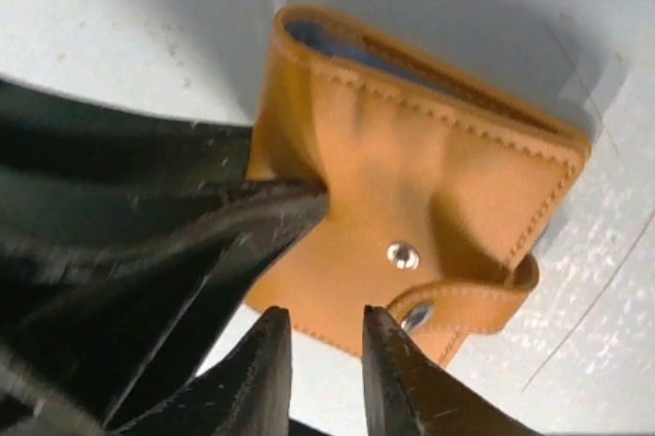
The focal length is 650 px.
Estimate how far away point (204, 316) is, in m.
0.15
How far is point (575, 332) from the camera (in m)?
0.19
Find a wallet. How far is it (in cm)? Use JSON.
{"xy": [444, 163], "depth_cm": 14.5}
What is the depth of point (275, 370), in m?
0.10
